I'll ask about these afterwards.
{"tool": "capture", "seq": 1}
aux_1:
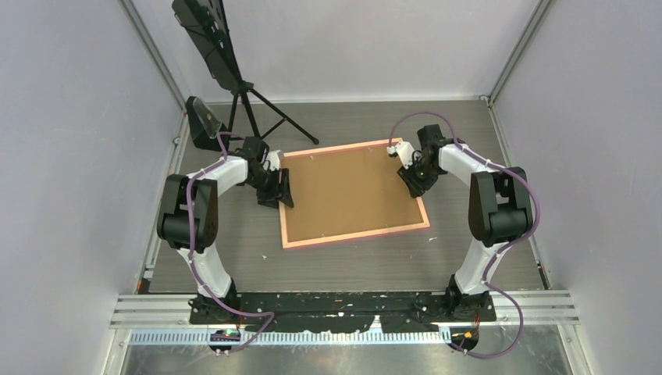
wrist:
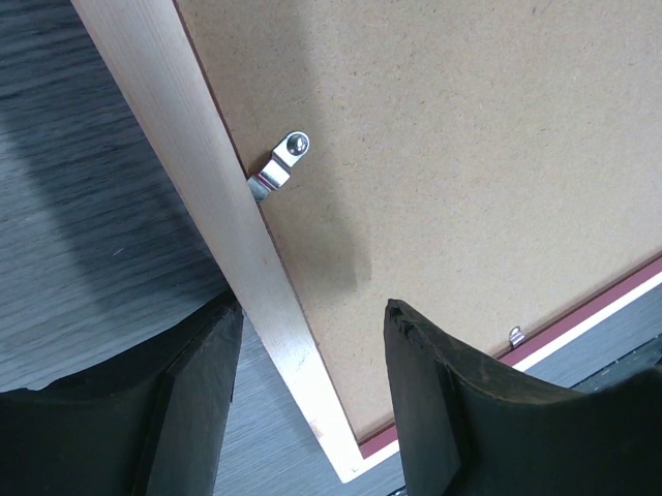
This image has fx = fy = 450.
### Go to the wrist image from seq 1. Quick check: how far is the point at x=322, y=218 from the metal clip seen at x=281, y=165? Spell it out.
one inch

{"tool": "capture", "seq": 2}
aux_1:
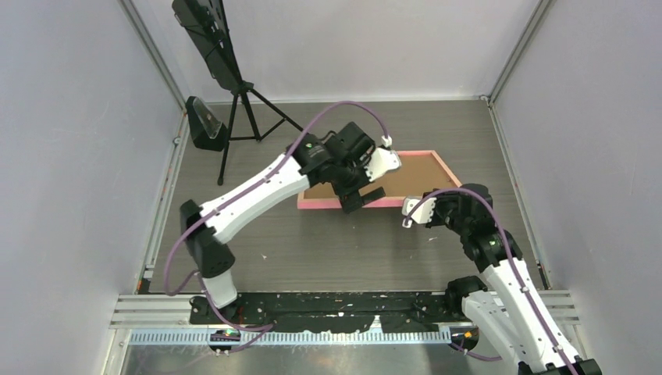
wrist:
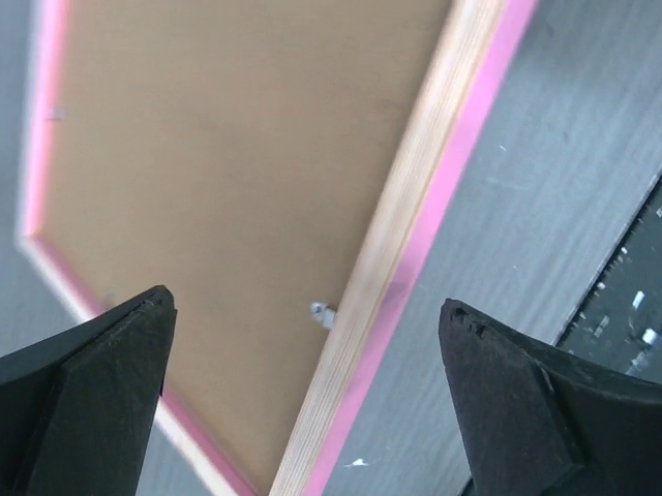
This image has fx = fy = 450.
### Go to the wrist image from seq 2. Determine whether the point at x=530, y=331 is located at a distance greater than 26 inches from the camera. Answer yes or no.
no

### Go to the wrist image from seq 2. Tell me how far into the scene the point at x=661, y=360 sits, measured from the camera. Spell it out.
fourteen inches

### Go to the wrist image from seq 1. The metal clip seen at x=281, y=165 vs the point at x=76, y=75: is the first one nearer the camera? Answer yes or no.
no

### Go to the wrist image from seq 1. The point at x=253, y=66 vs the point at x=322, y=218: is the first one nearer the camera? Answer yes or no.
yes

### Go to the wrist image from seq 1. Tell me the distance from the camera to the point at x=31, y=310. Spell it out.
five inches

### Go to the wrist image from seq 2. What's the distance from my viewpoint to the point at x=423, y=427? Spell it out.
sixteen inches

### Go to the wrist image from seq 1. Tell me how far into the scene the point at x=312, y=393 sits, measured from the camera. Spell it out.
seven inches

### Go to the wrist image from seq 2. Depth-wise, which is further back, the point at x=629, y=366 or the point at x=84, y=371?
the point at x=629, y=366

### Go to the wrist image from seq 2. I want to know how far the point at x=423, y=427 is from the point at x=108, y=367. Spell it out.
fourteen inches

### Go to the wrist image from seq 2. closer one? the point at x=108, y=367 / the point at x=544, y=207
the point at x=108, y=367

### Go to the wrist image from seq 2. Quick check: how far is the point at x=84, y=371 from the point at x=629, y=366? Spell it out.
sixteen inches

